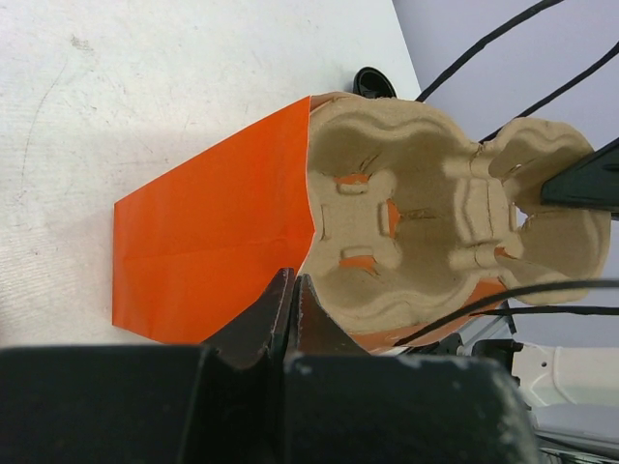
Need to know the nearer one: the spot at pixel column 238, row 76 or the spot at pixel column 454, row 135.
spot at pixel column 454, row 135
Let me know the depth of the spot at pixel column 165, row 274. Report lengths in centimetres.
24.5
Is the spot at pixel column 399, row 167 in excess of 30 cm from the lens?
Nope
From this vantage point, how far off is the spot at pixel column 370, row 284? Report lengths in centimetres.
19.3
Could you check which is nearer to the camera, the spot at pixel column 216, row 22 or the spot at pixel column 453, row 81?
spot at pixel column 216, row 22
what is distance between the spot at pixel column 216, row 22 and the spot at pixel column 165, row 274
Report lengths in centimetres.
37.4
